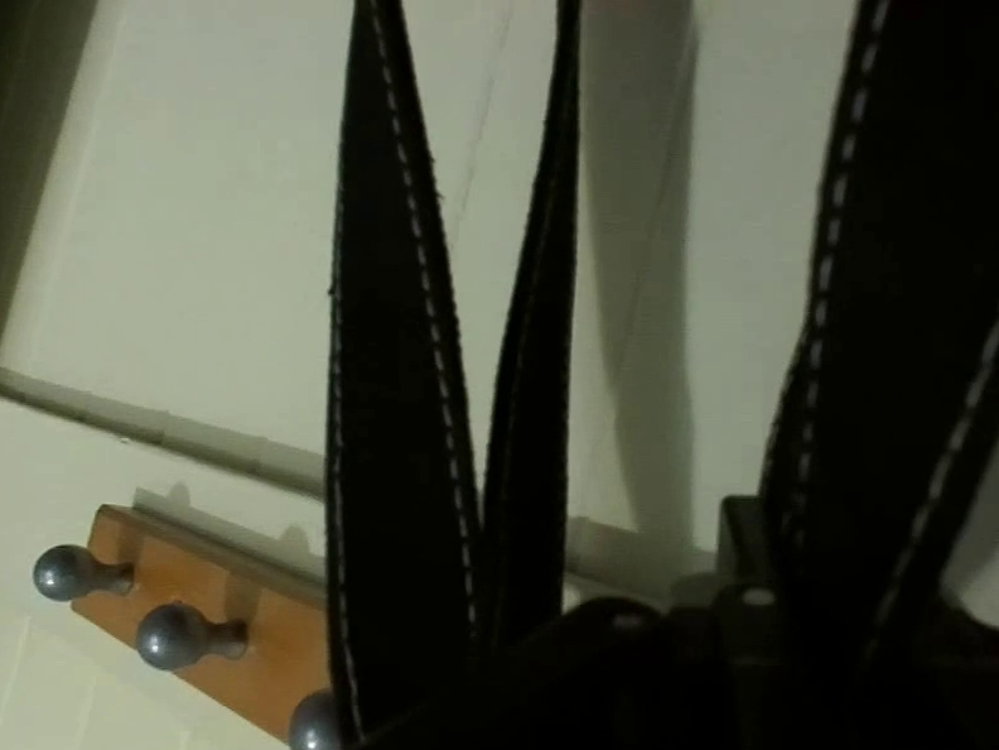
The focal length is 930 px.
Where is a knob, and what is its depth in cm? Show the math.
Location: (177, 638)
Opposite edges: (138, 636), (246, 636)
Size in pixels = 246 - 138 = 108 px
True size ≈ 3.0 cm
Distance = focal length × true size / size in pixels = 930 × 3.0 / 108 = 25.8 cm
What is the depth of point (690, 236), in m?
0.261
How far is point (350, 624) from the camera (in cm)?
15.2
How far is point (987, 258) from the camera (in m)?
0.100
